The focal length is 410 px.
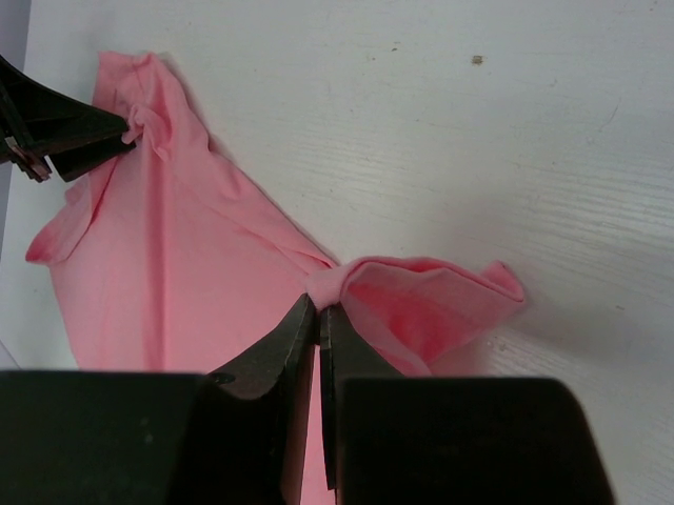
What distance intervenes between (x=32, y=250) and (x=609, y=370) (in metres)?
0.638

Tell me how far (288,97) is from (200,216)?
0.133m

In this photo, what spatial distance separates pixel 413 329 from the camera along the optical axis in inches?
7.52

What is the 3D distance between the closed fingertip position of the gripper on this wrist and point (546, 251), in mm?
126

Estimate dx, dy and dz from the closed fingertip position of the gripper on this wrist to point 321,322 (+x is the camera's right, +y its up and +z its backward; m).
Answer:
(0.002, -0.001, 0.037)

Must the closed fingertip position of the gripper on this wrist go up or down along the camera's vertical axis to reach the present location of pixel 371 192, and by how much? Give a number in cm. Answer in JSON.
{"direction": "up", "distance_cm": 6.0}

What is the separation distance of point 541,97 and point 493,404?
21.9 centimetres

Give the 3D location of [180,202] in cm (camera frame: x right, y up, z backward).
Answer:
(-14.7, 5.3, -38.6)

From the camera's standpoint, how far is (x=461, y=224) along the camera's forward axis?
23.1cm

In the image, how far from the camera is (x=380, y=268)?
160 millimetres

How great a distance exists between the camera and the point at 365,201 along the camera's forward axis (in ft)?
0.879

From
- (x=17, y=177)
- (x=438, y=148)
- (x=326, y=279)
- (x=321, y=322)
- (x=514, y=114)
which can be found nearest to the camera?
(x=321, y=322)

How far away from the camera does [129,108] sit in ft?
1.335

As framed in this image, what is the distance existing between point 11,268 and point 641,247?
0.804 metres

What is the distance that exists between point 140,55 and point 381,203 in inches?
13.38

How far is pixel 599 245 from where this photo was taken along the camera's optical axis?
193 mm

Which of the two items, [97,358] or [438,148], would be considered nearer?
[438,148]

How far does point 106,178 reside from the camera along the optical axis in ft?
1.523

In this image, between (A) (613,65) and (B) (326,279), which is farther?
(A) (613,65)

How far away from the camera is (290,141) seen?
1.005 feet

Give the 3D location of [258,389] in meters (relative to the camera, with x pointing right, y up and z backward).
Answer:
(-0.013, -0.021, -0.066)

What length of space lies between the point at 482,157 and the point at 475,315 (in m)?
0.086

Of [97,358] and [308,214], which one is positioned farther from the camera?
[97,358]

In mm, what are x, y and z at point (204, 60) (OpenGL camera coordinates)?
(-119, 178, -367)

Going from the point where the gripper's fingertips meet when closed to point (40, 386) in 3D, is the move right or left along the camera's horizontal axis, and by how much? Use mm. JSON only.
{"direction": "left", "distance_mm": 17}

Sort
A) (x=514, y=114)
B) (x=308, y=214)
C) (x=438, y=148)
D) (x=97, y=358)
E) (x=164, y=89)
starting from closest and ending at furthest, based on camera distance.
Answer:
(x=514, y=114) → (x=438, y=148) → (x=308, y=214) → (x=164, y=89) → (x=97, y=358)

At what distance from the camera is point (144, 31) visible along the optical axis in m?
0.425
